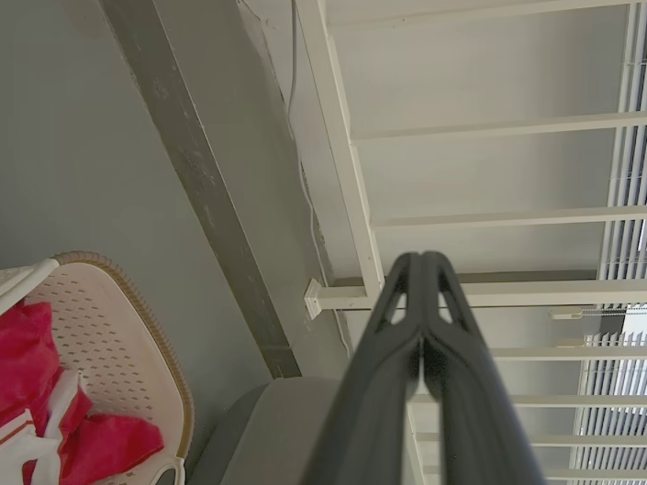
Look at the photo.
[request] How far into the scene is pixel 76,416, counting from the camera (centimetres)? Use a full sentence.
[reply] From the viewpoint of this photo, pixel 76,416 is 54.0 centimetres away.
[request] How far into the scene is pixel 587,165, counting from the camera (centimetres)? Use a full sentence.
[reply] From the viewpoint of this photo, pixel 587,165 is 97.1 centimetres away.
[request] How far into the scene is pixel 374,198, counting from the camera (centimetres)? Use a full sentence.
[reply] From the viewpoint of this photo, pixel 374,198 is 118.2 centimetres away.
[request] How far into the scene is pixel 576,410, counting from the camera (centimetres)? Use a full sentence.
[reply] From the viewpoint of this photo, pixel 576,410 is 114.7 centimetres away.
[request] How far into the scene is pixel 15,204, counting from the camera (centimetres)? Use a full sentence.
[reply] From the viewpoint of this photo, pixel 15,204 is 54.2 centimetres away.
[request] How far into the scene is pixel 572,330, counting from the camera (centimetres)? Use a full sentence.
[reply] From the viewpoint of this photo, pixel 572,330 is 109.1 centimetres away.
